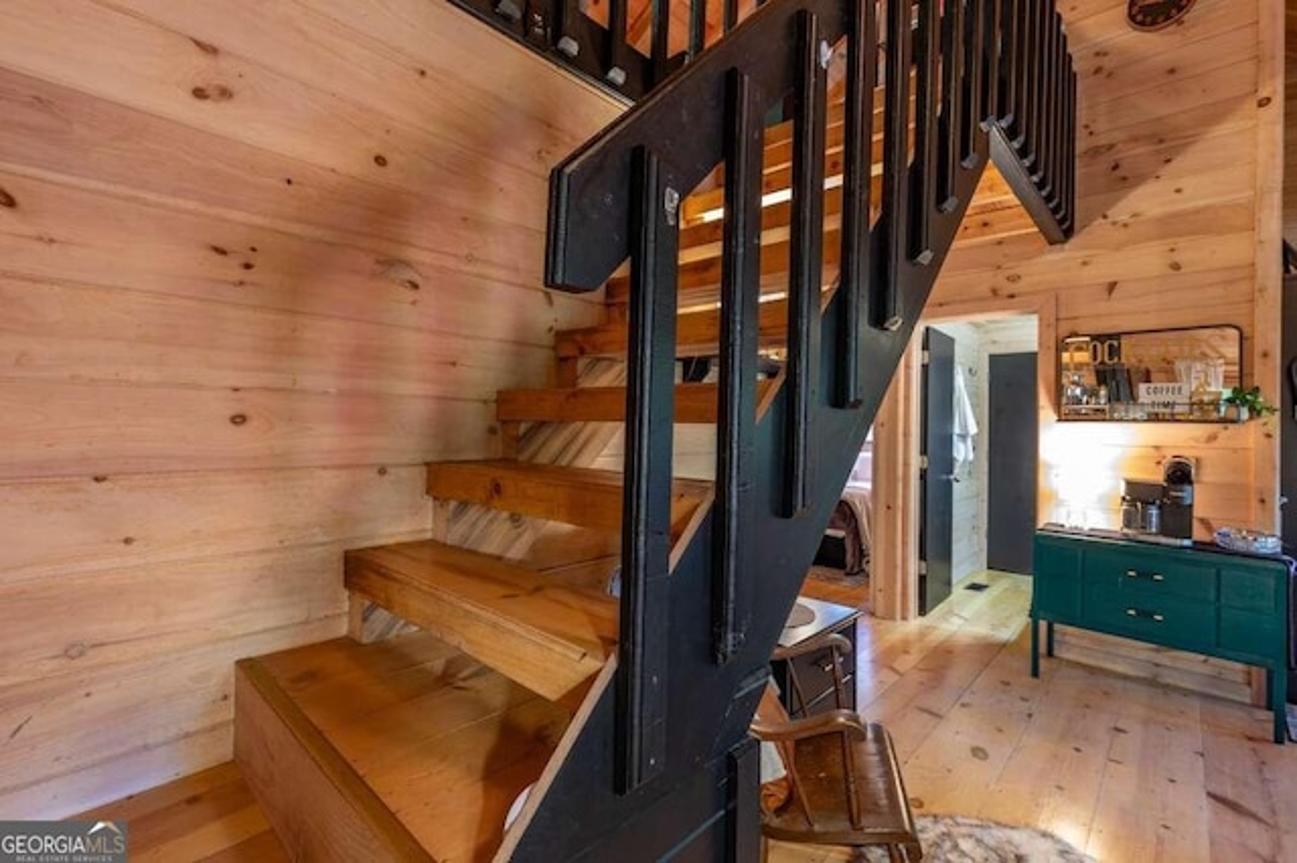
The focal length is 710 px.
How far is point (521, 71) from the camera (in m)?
2.57
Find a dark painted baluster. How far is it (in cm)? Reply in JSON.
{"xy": [647, 475], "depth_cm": 136.7}
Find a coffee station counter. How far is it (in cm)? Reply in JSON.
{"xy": [1166, 598], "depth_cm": 334.7}
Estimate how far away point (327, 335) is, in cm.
216.7
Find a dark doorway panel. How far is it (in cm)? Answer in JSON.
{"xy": [937, 471], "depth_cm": 475.6}
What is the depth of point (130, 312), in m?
1.88
